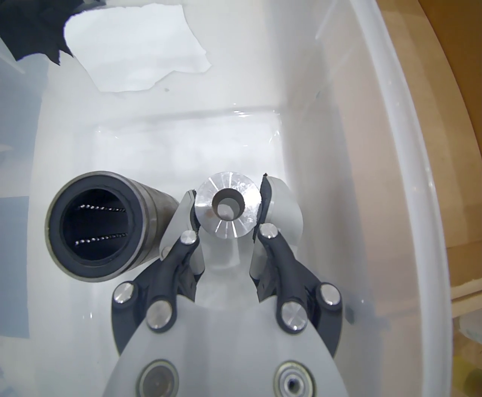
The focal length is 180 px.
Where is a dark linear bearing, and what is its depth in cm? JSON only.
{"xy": [98, 229], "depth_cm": 10.2}
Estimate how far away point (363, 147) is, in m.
0.074
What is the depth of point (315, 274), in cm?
12.6
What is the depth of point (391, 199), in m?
0.062
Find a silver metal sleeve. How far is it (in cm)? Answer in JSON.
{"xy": [243, 188], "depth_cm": 10.4}
